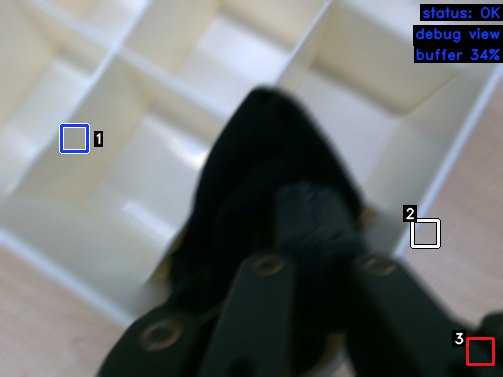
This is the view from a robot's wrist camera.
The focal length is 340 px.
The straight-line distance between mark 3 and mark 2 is 12.7 centimetres.
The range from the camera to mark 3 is 4.6 centimetres.
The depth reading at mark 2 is 16.2 centimetres.
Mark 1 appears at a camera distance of 13.4 centimetres.
